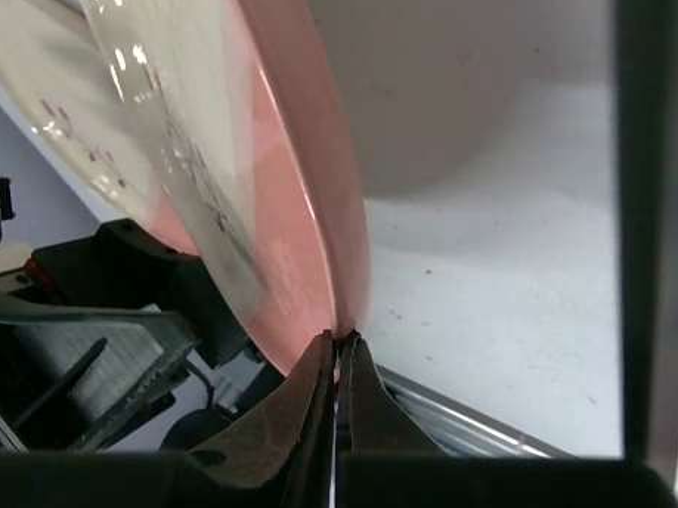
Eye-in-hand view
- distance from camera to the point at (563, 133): 16.5 centimetres.
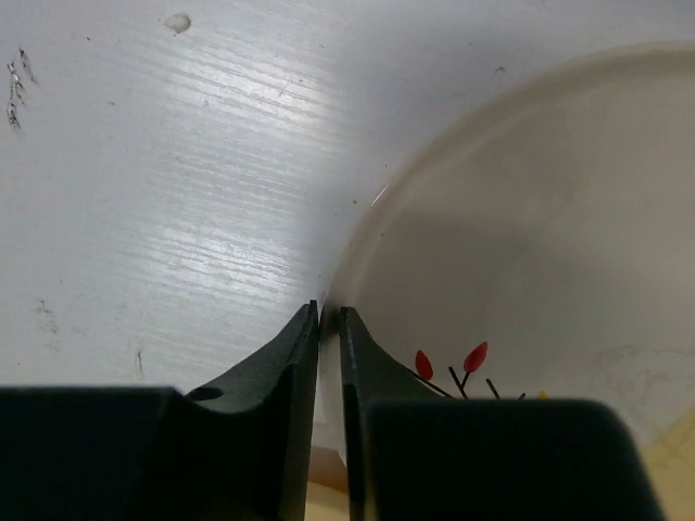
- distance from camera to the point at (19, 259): 16.0 centimetres.
